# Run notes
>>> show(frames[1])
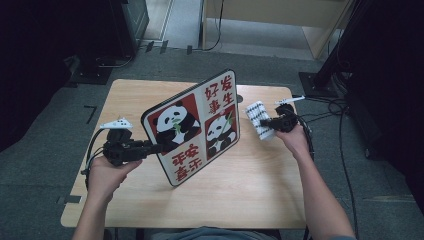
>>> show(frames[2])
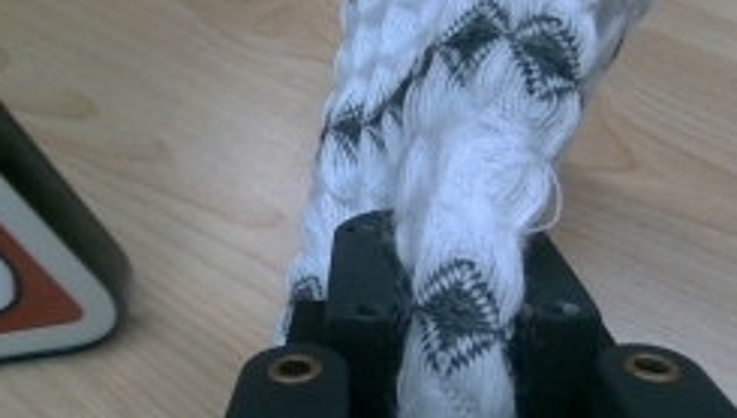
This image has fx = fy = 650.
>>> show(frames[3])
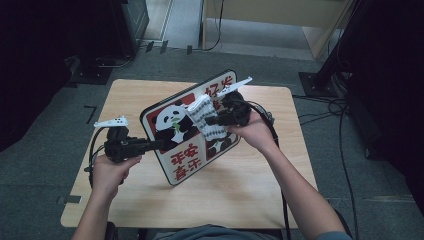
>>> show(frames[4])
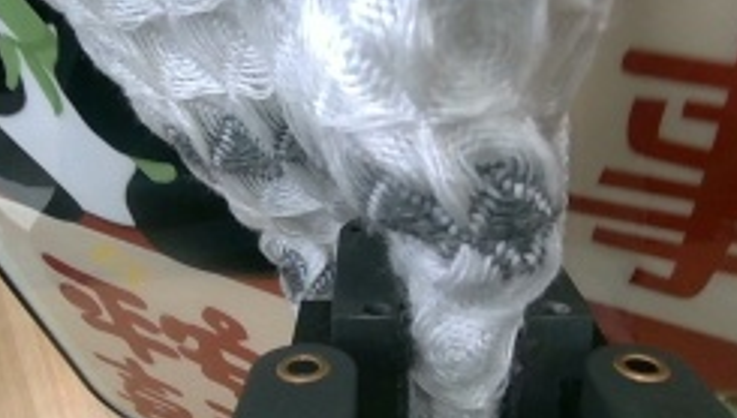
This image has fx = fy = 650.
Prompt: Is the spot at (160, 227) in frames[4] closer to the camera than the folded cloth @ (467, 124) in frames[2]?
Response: No

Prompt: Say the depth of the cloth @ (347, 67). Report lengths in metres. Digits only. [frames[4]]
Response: 0.068

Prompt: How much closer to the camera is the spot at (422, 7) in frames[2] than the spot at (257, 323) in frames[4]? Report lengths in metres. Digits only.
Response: 0.082

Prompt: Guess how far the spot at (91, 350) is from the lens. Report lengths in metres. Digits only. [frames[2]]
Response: 0.187

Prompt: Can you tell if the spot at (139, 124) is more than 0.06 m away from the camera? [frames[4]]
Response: Yes

